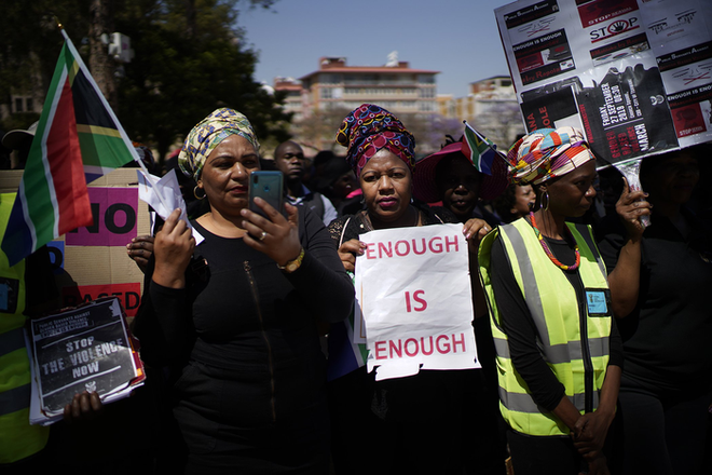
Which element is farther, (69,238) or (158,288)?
(69,238)

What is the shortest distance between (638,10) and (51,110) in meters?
2.76

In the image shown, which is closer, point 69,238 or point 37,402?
point 37,402

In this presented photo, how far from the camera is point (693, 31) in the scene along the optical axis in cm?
276

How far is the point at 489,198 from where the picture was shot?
3830mm

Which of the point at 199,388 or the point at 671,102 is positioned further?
the point at 671,102

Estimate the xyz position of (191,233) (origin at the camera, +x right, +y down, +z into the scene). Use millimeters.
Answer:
(-649, -15, 2232)

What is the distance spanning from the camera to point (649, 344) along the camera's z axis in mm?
2934

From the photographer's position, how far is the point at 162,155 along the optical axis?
15195 millimetres

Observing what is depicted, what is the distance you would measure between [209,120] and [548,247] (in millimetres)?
1640

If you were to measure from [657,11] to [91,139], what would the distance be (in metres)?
2.73

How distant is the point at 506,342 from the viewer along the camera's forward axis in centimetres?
260

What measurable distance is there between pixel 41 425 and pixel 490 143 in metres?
2.45

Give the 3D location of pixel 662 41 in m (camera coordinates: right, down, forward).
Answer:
(1.52, -0.97, 2.81)

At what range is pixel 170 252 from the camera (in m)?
2.17

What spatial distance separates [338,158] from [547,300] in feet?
20.7

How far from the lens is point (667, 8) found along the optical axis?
9.16 ft

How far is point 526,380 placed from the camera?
249 centimetres

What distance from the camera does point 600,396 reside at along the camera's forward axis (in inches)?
101

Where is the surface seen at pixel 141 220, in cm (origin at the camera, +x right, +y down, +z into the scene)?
(-113, -9, 298)

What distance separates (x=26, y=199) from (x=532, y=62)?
2.47 meters
